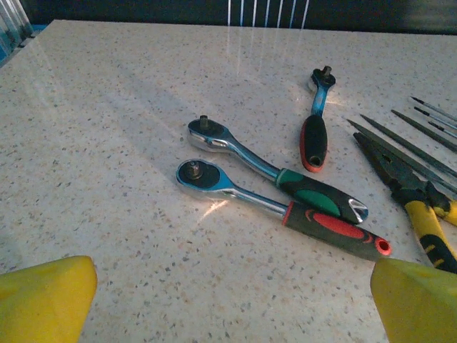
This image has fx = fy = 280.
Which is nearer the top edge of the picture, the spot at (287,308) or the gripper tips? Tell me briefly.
The gripper tips are nearer the top of the picture than the spot at (287,308).
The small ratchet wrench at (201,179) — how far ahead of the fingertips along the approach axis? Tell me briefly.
0.107 m along the approach axis.
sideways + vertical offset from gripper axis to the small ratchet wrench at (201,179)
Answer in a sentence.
The gripper should go 0.023 m left and 0.023 m down.
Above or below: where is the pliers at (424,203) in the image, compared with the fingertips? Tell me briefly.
The pliers at (424,203) appears above the fingertips in the image.
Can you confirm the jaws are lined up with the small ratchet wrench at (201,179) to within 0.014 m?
No.
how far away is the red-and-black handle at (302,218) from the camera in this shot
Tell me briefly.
Maybe 0.177 m.
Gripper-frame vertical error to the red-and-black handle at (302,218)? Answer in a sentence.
The gripper's vertical error to the red-and-black handle at (302,218), expressed in its own frame, is 0.035 m down.
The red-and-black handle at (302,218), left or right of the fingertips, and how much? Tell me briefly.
Maybe 0.044 m right.
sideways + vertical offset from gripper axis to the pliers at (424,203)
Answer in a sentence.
To center the pliers at (424,203) on the tool axis, the gripper moves 0.132 m right and 0.033 m down.
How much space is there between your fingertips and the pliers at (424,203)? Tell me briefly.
0.165 m, roughly.
